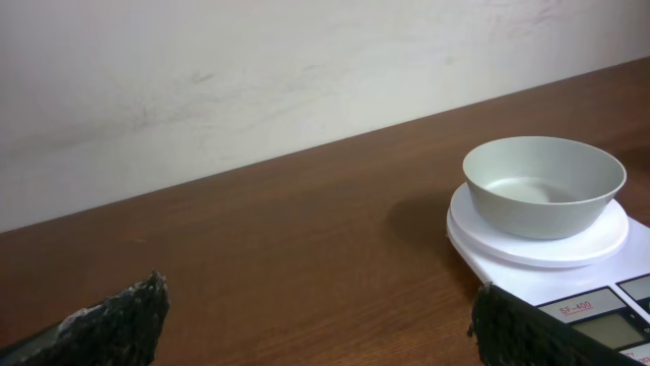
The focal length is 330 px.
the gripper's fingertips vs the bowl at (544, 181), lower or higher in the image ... lower
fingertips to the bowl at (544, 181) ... 0.324m
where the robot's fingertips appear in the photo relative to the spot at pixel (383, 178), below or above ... below
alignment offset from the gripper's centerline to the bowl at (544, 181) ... 0.221m to the right, then 0.071m down
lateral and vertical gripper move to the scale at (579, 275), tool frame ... 0.200m to the right, then 0.105m down
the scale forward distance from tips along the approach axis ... 0.128m
